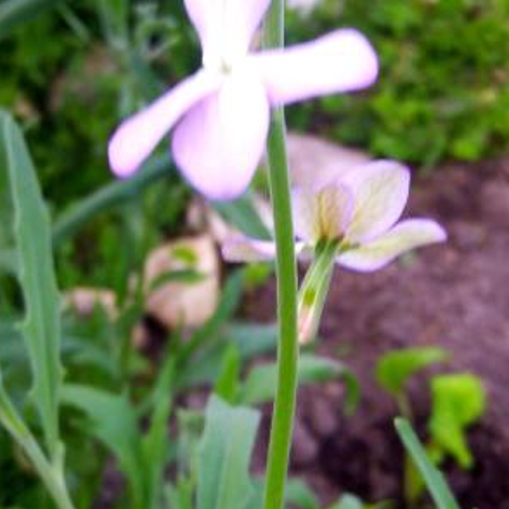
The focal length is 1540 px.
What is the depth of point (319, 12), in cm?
48.9
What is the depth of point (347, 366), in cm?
37.1
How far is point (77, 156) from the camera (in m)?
0.412
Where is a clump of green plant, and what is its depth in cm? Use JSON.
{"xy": [440, 447], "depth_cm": 34.3}
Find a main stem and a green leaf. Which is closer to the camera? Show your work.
Main stem: at (283, 257), depth ≈ 15.8 cm
Green leaf: at (37, 281), depth ≈ 21.7 cm
Compare the depths: 15.8 < 21.7
Closer to the camera: main stem
